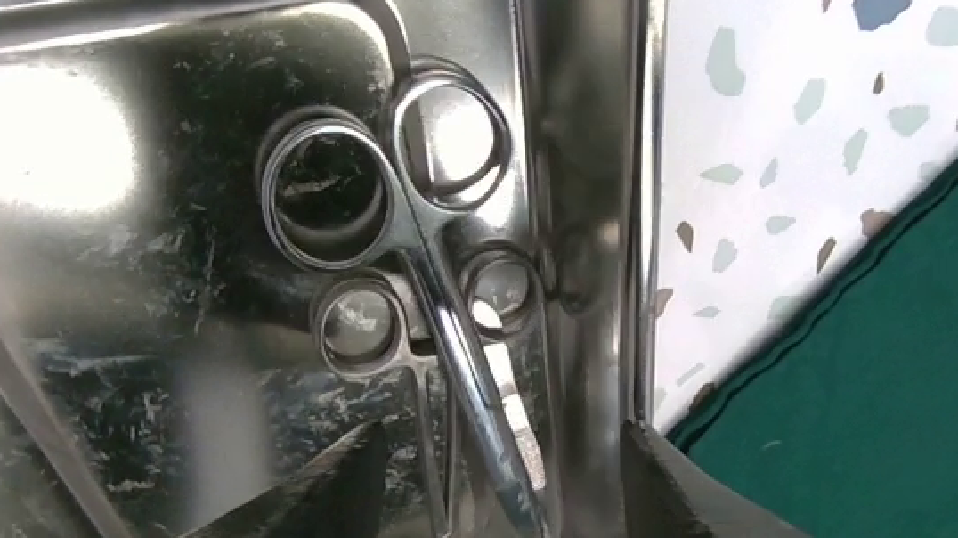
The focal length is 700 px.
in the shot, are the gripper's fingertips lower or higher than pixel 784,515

higher

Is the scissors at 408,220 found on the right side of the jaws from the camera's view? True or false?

false

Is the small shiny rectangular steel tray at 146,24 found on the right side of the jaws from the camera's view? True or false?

false

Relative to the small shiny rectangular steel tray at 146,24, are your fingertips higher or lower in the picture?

lower

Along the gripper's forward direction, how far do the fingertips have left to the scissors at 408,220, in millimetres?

39

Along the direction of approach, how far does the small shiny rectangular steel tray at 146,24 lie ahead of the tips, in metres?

0.034

